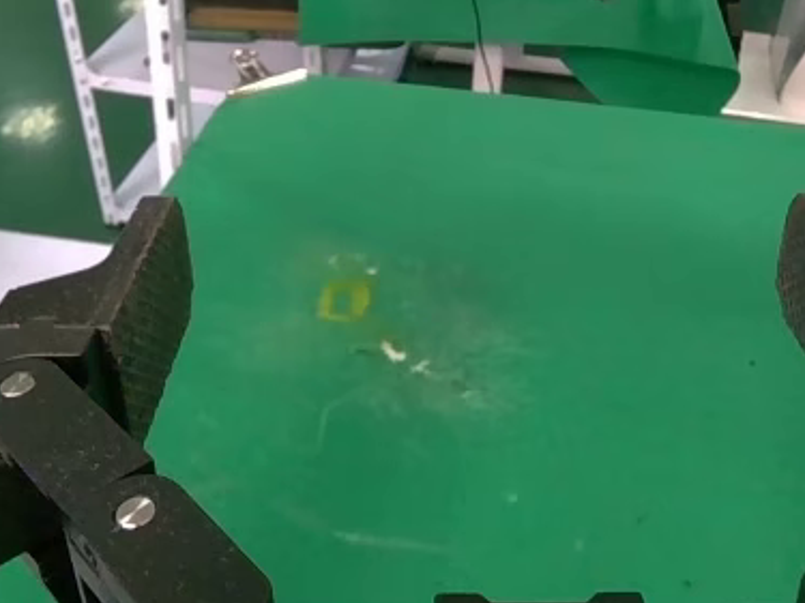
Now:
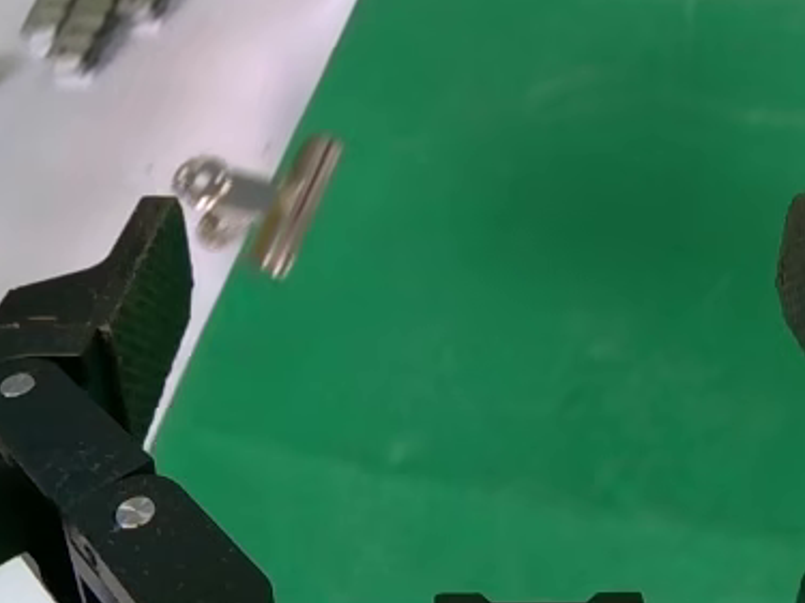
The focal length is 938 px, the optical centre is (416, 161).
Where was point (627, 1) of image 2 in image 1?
[274, 403]
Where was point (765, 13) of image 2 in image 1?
[387, 428]
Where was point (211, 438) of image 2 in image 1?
out of view
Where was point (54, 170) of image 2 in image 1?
out of view
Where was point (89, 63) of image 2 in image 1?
out of view
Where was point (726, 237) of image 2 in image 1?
out of view
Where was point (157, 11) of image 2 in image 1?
out of view
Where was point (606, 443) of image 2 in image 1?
out of view
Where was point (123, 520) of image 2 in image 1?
on the gripper
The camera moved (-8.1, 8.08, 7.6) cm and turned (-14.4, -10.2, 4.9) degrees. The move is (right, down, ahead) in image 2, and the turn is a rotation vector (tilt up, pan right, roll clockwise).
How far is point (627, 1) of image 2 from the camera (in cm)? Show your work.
In image 1: (274, 403)
Lens distortion: small
Corrected for the turn = (274, 403) rotated by (14.4, 10.2, -4.9) degrees = (455, 164)
Disparity in x = 455 − 627 = -172 px
Pixels from centre = 455 − 416 = 39 px
Depth = (focal length × move right − pixels from centre × move ahead) / disparity = (938 × (-8.1) − 39 × 7.6) / (-172) = (-7597.8 − 296.4) / (-172) = -7894.2 / (-172) = 45.9 cm
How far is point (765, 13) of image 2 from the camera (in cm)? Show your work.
In image 1: (387, 428)
Lens distortion: small
Corrected for the turn = (387, 428) rotated by (14.4, 10.2, -4.9) degrees = (566, 181)
Disparity in x = 566 − 765 = -199 px
Pixels from centre = 566 − 416 = 150 px
Depth = (focal length × move right − pixels from centre × move ahead) / disparity = (938 × (-8.1) − 150 × 7.6) / (-199) = (-7597.8 − 1140) / (-199) = -8737.8 / (-199) = 43.9 cm
